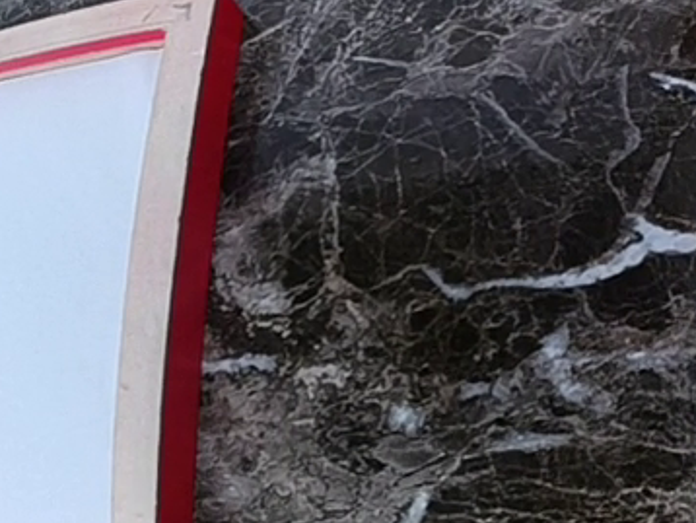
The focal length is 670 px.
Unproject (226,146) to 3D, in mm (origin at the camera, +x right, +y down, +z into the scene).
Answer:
(-38, -36, 203)

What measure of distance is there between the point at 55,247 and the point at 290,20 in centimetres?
11.0

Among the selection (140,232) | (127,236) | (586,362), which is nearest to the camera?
(586,362)

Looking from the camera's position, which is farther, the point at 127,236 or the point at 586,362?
the point at 127,236

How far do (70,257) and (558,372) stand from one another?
0.16 m

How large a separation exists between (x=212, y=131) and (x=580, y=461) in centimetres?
13.9

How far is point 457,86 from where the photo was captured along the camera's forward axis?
0.18m

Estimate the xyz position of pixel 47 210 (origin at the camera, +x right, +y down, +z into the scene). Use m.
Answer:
(-0.106, -0.019, 0.219)

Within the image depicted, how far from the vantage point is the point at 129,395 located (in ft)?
0.57

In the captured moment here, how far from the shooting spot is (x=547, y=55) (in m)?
0.18

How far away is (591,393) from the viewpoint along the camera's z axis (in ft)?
0.52

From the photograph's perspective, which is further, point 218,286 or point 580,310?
point 218,286

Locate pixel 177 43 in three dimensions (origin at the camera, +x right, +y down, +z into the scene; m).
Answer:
(-0.052, -0.066, 0.192)

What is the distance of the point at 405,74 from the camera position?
189mm

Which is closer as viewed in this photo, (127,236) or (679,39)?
(679,39)

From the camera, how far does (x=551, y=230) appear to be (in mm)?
169

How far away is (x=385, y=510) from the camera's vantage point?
0.17 meters

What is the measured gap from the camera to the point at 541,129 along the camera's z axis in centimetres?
17.4

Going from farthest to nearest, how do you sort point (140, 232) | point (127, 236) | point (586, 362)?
point (127, 236)
point (140, 232)
point (586, 362)

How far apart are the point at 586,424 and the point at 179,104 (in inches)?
5.62

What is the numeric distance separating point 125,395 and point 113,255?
0.05 meters

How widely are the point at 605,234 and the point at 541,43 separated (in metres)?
0.06

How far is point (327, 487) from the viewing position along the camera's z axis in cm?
17.3
